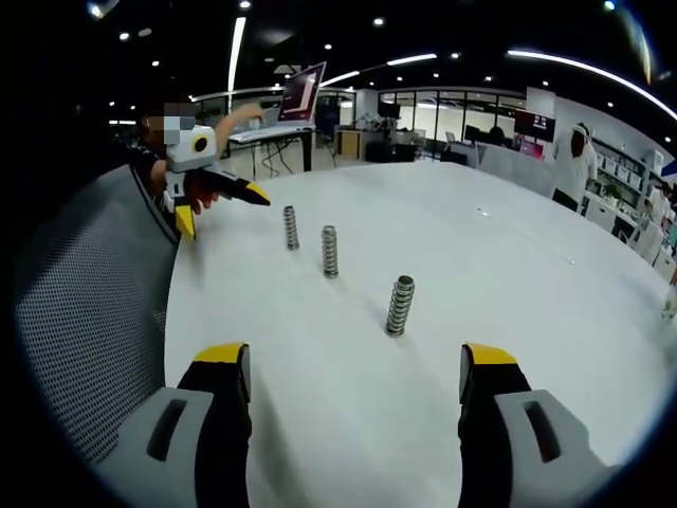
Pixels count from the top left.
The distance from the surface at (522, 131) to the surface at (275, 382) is 3.569 m.
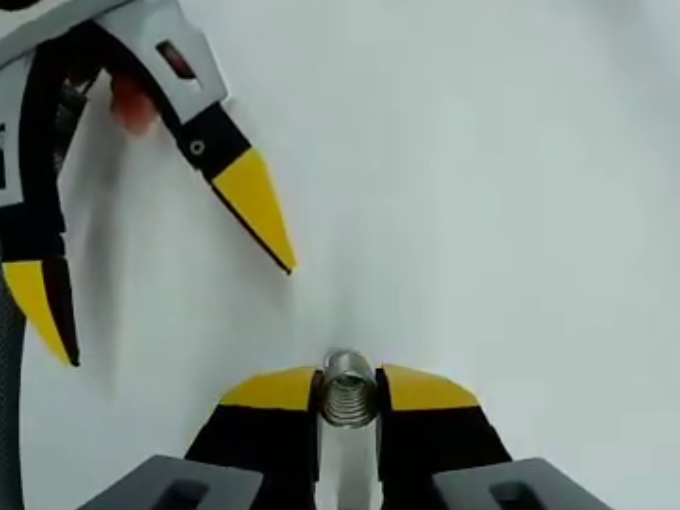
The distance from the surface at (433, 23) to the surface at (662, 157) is 0.216 m.
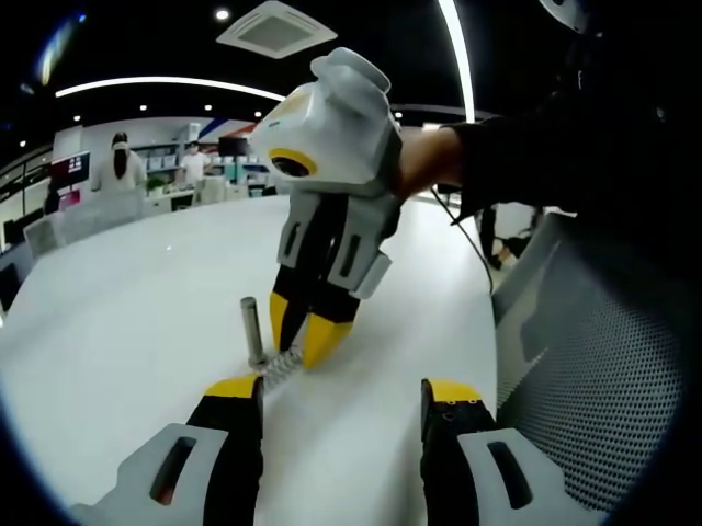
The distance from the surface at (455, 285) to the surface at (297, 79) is 4.602 m.
